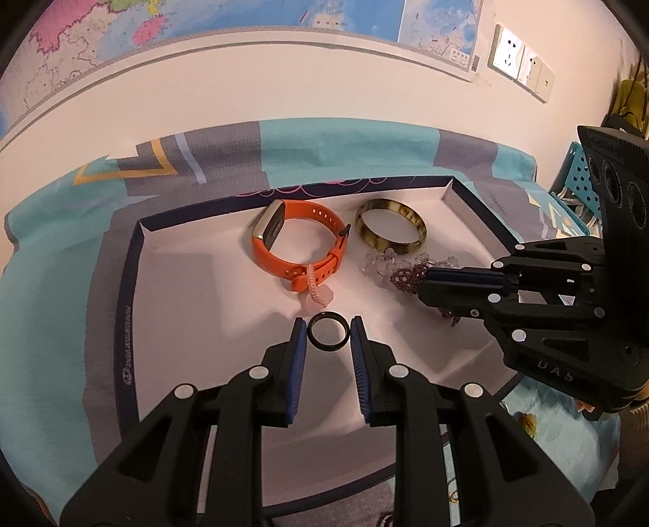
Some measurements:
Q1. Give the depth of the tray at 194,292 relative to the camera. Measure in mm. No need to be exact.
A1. 143

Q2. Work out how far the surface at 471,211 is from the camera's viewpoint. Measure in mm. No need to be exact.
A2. 219

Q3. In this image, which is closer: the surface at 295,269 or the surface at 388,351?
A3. surface at 388,351

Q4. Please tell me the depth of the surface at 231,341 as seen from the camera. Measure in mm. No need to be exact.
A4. 128

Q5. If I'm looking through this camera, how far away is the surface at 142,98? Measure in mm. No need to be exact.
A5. 164

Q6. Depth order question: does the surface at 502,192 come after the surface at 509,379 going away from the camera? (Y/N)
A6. Y

